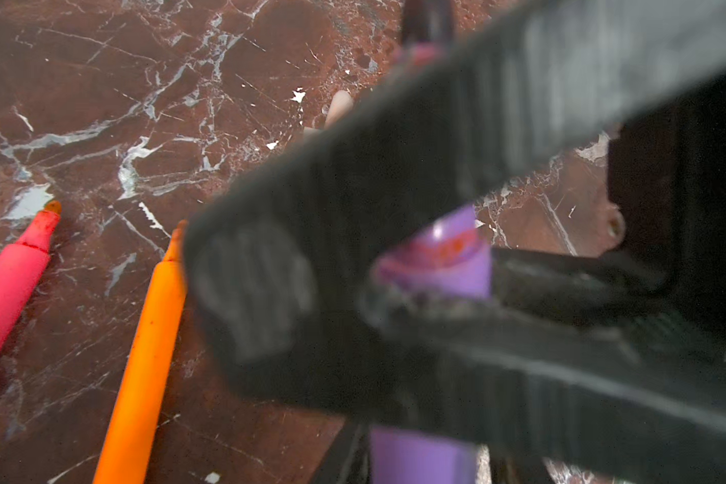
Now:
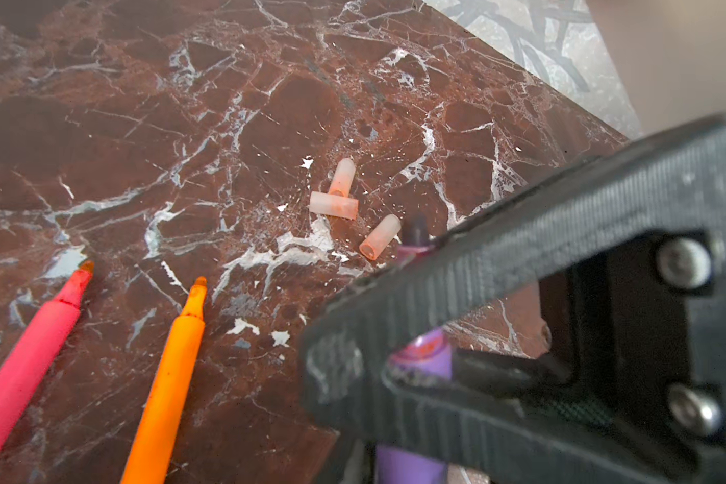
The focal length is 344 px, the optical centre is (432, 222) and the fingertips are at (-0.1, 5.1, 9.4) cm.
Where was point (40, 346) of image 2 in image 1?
[6, 292]
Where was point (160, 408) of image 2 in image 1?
[145, 358]
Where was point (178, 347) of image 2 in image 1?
[161, 294]
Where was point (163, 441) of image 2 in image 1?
[150, 392]
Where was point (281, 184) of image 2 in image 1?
[270, 118]
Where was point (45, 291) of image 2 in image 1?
[8, 233]
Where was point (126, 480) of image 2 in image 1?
[112, 433]
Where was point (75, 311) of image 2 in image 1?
[42, 256]
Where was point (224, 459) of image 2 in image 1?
[219, 410]
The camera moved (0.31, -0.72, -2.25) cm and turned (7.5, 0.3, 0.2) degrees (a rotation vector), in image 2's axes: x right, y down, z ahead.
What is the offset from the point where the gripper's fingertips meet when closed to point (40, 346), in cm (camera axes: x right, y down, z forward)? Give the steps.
Match in image 1: (6, 292)
Lens distortion: small
Corrected for the turn = (6, 292) rotated by (-7.5, -0.3, -0.2) degrees = (-14, 343)
Parallax in x = -14 − 40 = -54 px
Pixels from centre = -14 − 432 = -446 px
Depth = (focal length × move right − pixels from centre × move ahead) ÷ parallax = (344 × 0.31 − (-446) × (-2.25)) ÷ (-54) = (106.64 − 1003.5) ÷ (-54) = -896.86 ÷ (-54) = 16.6 cm
Right of the camera ≈ -19.0 cm
Down from the camera ≈ 5.6 cm
Offset = (right, down, depth) − fingertips = (-19.0, 5.6, 16.6) − (-0.1, 5.1, 9.4) = (-18.9, 0.5, 7.2) cm
Would closing now pinch that exact spot? no
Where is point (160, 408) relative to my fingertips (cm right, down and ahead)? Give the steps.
Match in image 1: (145, 358)
Lens distortion: small
Corrected for the turn = (145, 358) rotated by (-7.5, -0.3, -0.2) degrees = (124, 415)
Parallax in x = 124 − 160 = -36 px
Pixels from centre = 124 − 432 = -308 px
Depth = (focal length × move right − pixels from centre × move ahead) ÷ parallax = (344 × 0.31 − (-308) × (-2.25)) ÷ (-36) = (106.64 − 693) ÷ (-36) = -586.36 ÷ (-36) = 16.3 cm
Right of the camera ≈ -12.9 cm
Down from the camera ≈ 8.3 cm
Offset = (right, down, depth) − fingertips = (-12.9, 8.3, 16.3) − (-0.1, 5.1, 9.4) = (-12.8, 3.2, 6.9) cm
Would closing now pinch that exact spot? no
